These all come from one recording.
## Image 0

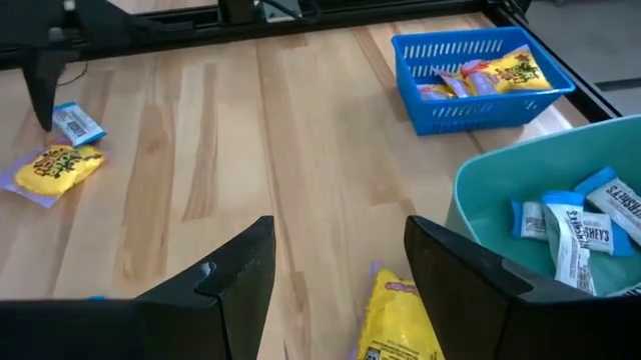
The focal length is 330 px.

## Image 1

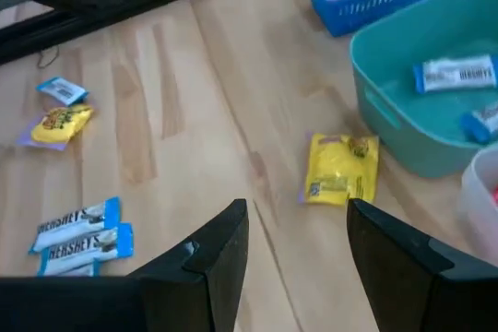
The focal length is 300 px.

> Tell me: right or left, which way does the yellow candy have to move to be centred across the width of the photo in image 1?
Right.
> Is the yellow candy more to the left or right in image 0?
Left.
